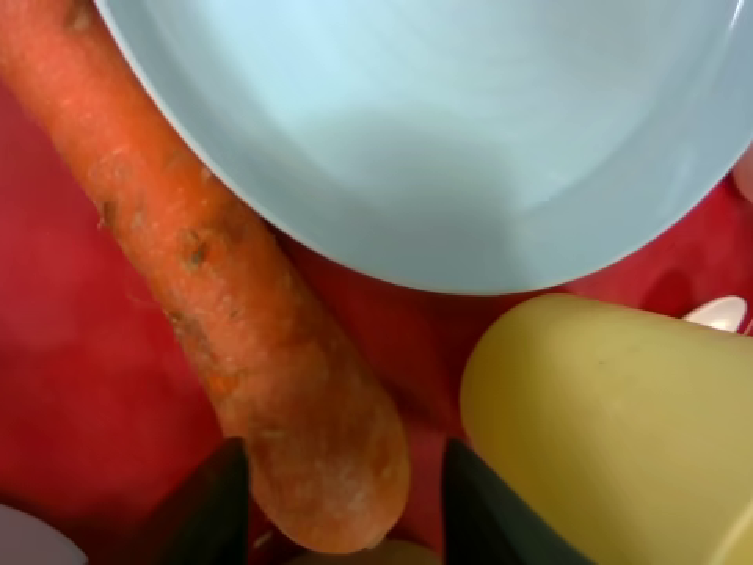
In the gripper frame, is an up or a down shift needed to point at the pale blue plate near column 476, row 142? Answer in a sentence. Go up.
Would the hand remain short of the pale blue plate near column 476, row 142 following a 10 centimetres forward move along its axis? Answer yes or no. no
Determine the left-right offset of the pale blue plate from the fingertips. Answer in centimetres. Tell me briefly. Just about 3.4 centimetres right.
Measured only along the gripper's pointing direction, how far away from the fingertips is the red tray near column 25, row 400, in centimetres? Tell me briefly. About 2.3 centimetres along the axis.
